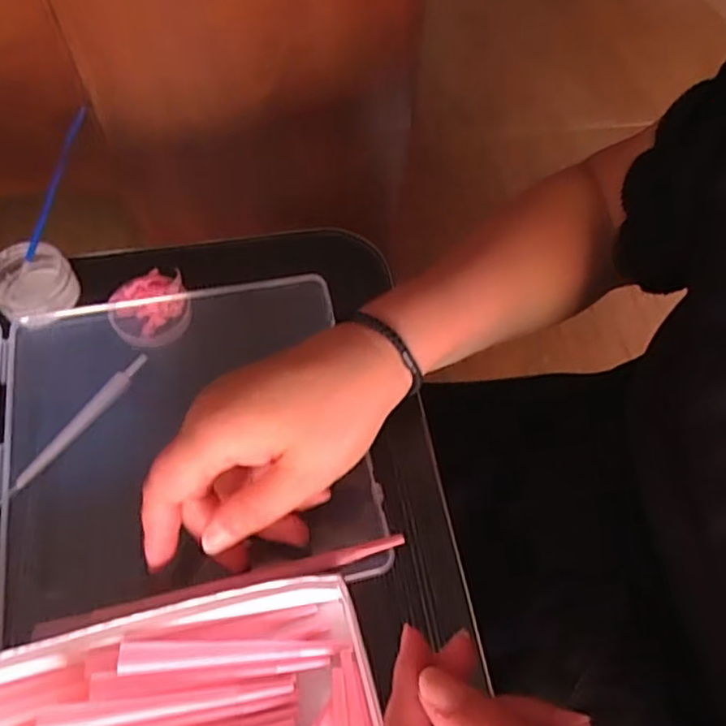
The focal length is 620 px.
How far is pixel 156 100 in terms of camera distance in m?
0.666

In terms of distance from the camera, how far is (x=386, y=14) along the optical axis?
2.022 feet

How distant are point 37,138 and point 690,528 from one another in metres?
0.755

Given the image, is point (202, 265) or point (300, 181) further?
point (300, 181)

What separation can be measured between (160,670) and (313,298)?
23.9 centimetres

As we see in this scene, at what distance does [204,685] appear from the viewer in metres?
0.283

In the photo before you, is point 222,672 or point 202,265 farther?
point 202,265

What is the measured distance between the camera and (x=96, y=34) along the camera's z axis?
0.584 metres

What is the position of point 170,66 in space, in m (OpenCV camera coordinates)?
(-0.197, -0.303, 0.629)

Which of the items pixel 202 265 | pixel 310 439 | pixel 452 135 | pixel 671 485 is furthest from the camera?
pixel 452 135

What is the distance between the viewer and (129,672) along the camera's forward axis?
277 millimetres

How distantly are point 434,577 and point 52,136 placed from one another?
0.652 meters

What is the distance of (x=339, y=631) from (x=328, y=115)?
587 millimetres

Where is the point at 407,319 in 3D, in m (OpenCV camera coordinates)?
(0.022, -0.021, 0.299)

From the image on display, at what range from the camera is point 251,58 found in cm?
63.3

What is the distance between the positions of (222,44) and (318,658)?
1.860 feet

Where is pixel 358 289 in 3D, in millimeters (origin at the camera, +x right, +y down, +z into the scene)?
(-4, -59, 492)

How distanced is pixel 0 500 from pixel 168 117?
49.5cm

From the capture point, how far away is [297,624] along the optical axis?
1.010 feet

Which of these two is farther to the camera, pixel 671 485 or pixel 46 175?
pixel 46 175

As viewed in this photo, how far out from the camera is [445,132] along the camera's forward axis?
1270 mm

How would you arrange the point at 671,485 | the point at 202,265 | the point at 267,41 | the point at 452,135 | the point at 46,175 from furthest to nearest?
the point at 452,135, the point at 46,175, the point at 267,41, the point at 202,265, the point at 671,485

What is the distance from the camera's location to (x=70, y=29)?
1.897 ft
